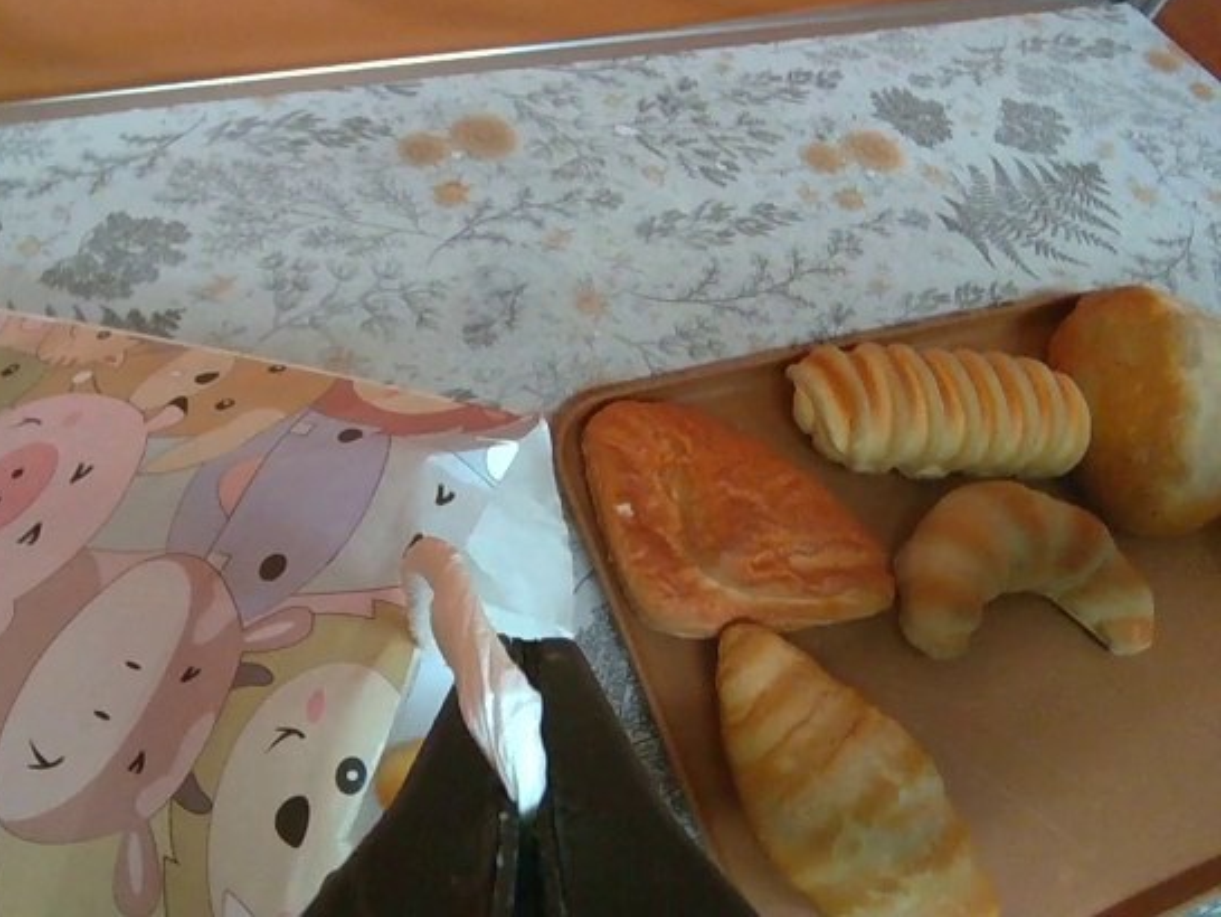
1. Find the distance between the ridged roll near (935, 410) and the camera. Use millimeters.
403 mm
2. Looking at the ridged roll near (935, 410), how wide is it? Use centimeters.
6 cm
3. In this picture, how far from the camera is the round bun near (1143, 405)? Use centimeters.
41 cm
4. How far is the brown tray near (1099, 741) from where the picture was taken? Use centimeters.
36 cm
